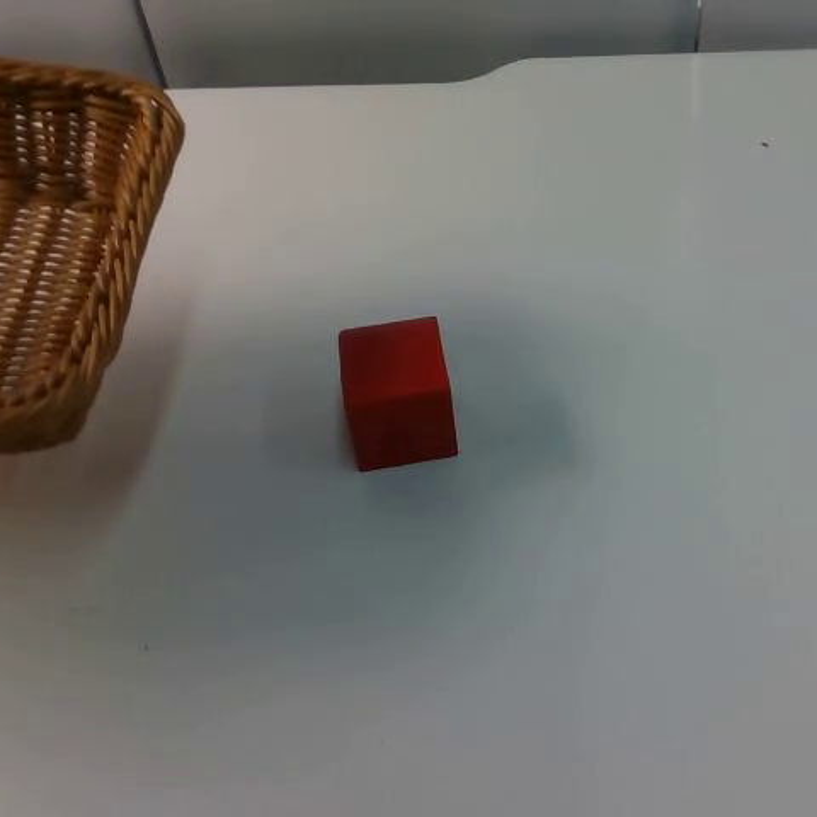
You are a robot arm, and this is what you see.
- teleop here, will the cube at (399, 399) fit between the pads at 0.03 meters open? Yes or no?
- No
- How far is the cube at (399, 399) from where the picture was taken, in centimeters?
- Approx. 46.1 centimeters
